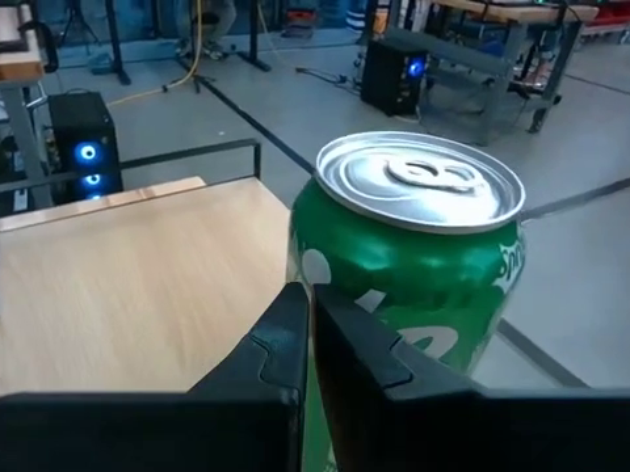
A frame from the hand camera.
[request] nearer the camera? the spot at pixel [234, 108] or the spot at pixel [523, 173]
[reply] The spot at pixel [523, 173] is in front.
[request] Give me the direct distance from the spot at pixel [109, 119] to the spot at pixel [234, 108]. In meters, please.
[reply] Roughly 1.62 meters in a straight line.
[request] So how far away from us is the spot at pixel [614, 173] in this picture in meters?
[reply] 2.68 meters from the camera.
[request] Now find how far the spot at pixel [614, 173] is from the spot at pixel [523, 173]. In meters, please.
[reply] Close to 0.56 meters.
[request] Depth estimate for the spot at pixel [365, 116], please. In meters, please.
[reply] The camera is 3.18 meters from the spot at pixel [365, 116].
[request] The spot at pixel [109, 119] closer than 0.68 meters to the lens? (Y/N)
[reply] N.
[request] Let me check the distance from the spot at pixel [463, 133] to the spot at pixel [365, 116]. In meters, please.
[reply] roughly 0.69 meters
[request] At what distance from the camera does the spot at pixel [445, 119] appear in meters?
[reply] It's about 3.14 meters away.
